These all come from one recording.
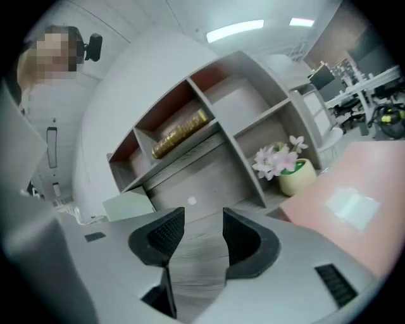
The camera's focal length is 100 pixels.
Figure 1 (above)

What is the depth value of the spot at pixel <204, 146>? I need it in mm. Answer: Roughly 413mm from the viewpoint.
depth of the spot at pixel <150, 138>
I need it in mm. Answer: 434mm or so.
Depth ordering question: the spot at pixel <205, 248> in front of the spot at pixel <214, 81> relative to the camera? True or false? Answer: True
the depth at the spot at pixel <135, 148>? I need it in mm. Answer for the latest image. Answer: I'd say 512mm.
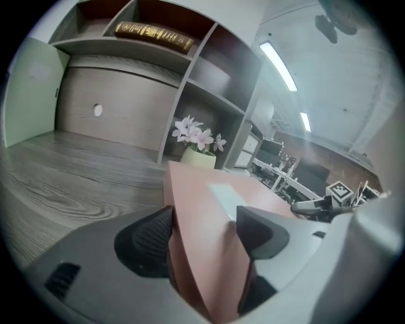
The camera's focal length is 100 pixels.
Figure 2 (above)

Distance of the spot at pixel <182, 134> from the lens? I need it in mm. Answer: Roughly 282mm from the viewpoint.
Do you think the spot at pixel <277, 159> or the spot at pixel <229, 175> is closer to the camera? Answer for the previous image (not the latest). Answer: The spot at pixel <277, 159>, it seems.
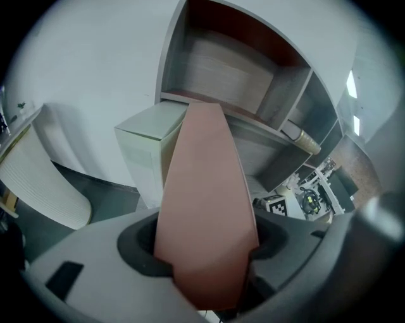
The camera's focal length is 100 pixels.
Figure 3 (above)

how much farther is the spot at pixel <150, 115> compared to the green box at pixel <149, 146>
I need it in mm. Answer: 31mm, approximately.
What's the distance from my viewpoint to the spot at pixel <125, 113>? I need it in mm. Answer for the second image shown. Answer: Roughly 280mm.
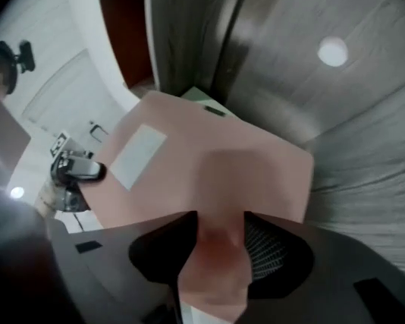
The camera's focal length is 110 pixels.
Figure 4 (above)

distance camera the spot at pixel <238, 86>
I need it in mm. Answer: About 230mm.
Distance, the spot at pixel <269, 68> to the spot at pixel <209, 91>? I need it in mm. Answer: 173mm or so.
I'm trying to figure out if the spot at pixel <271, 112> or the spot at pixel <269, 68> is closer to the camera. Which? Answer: It's the spot at pixel <269, 68>.
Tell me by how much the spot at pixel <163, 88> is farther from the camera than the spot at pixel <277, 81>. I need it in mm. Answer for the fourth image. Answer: My estimate is 53mm.
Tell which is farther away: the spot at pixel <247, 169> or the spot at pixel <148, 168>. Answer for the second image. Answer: It's the spot at pixel <247, 169>.
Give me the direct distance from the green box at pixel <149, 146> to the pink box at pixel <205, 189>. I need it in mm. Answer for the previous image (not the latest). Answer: Roughly 64mm.
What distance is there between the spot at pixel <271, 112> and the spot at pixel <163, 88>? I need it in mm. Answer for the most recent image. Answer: That's roughly 252mm.
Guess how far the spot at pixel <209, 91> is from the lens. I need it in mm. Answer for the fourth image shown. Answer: About 288mm from the camera.
